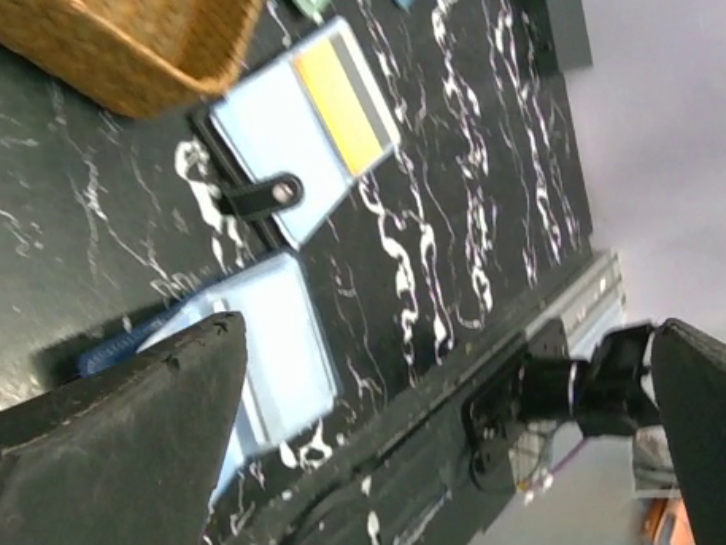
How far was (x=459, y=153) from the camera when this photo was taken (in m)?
0.60

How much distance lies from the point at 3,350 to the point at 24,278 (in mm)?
32

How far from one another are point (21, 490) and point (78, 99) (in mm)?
303

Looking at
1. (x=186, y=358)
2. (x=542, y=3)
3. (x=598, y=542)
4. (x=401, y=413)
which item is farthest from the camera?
(x=598, y=542)

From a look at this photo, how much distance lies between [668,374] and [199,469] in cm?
9.0

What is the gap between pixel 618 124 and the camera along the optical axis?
2.597 feet

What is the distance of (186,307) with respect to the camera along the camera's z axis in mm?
374

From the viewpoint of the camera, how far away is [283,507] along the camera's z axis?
1.427 feet

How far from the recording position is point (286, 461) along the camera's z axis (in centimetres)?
43.5

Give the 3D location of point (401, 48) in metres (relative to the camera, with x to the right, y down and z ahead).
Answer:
(0.031, -0.177, 0.538)

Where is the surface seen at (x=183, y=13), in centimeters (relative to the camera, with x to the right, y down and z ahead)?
(-9.7, -14.2, 38.5)

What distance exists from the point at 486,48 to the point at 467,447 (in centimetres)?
36.9

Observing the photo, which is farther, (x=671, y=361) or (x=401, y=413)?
(x=401, y=413)

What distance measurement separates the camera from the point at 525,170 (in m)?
0.69

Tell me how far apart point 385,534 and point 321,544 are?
0.210 feet

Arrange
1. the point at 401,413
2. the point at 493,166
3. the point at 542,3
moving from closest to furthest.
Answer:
the point at 401,413, the point at 493,166, the point at 542,3

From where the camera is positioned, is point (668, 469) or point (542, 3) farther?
point (668, 469)

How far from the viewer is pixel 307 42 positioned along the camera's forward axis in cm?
44.7

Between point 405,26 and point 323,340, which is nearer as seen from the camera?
point 323,340

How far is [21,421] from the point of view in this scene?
0.302 ft

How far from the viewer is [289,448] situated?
1.433 ft

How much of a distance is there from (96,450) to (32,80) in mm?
285

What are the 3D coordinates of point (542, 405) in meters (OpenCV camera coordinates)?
(0.164, 0.122, 0.614)
